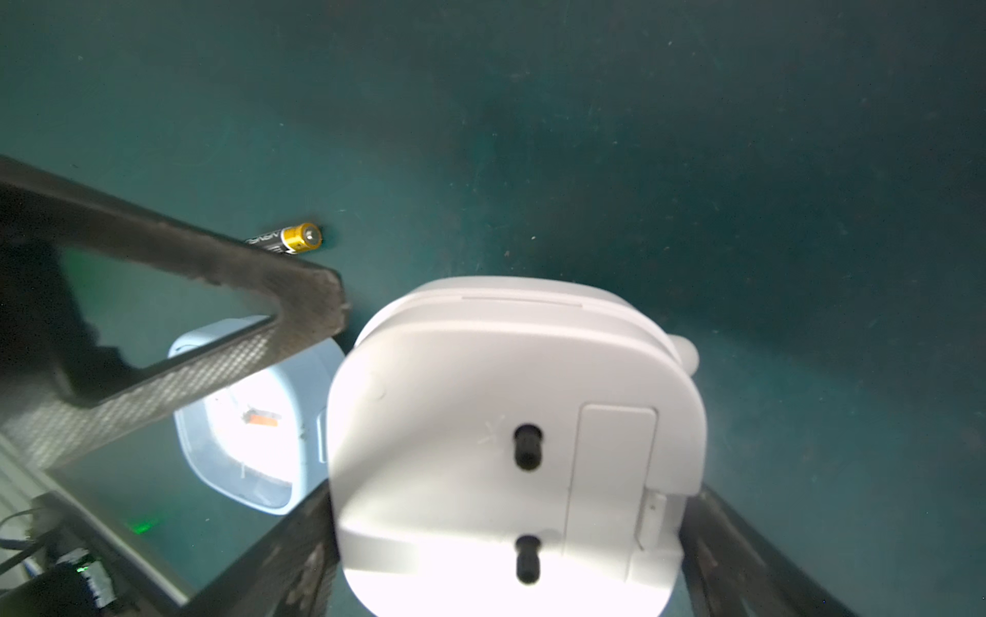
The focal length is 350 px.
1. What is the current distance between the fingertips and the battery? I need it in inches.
6.6 in
